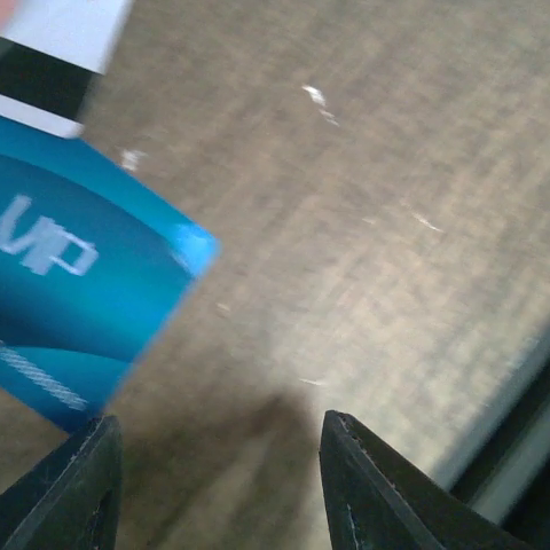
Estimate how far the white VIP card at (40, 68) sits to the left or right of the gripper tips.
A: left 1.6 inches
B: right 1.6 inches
A
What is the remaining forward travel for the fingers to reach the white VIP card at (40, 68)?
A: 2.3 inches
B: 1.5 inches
B
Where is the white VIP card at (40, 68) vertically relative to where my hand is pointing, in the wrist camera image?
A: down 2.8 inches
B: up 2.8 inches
B
